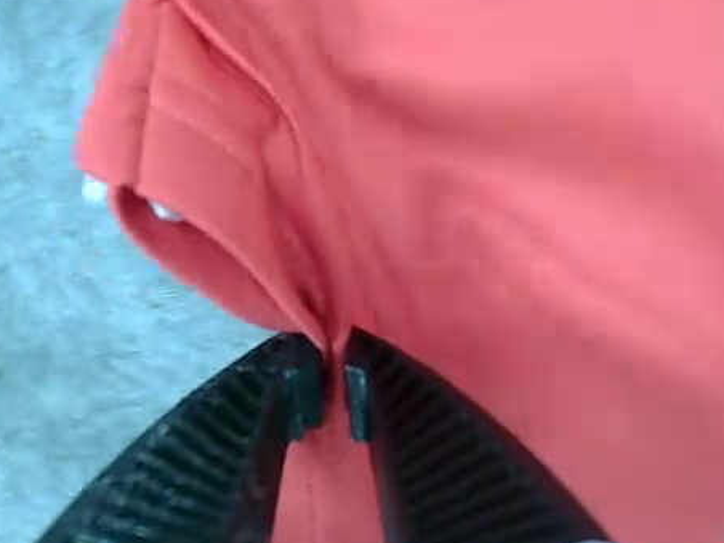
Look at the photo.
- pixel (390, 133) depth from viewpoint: 140 millimeters
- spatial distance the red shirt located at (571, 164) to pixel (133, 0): 86 millimeters
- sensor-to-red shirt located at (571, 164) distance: 137 millimeters
